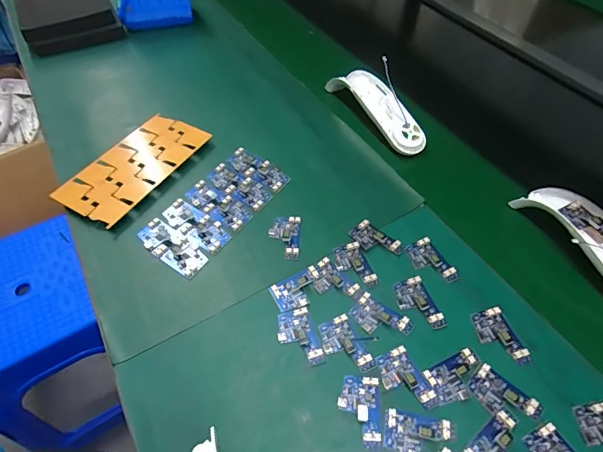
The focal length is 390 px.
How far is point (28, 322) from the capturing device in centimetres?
70.4

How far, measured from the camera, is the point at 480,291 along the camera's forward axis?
0.414m

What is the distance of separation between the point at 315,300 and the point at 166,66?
1.686 ft

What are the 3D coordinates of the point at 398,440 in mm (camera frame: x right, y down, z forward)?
(81, 180, 329)

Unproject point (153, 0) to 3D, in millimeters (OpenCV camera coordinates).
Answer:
(-271, -413, 722)

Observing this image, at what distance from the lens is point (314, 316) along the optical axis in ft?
1.304

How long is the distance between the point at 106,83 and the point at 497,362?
0.683 metres

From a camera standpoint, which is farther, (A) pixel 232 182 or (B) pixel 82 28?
(B) pixel 82 28

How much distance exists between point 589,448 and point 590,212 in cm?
24.1

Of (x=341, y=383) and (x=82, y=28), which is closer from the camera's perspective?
(x=341, y=383)

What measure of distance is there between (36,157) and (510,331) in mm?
1160

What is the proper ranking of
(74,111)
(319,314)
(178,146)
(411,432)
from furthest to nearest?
1. (74,111)
2. (178,146)
3. (319,314)
4. (411,432)

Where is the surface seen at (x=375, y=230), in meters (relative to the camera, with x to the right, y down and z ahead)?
(0.086, 0.005, 0.460)

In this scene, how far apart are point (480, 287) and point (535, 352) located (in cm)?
7.7

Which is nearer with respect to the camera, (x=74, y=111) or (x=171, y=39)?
(x=74, y=111)

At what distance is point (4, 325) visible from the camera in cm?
69.9

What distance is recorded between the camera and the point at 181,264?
43.6 cm

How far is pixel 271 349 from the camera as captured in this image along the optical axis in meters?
0.378

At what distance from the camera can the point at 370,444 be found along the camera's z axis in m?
0.328

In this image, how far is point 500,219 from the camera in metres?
0.536

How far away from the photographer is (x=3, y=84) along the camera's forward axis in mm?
1210

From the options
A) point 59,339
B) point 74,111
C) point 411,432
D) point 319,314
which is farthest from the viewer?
point 59,339

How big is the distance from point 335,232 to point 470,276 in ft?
0.508
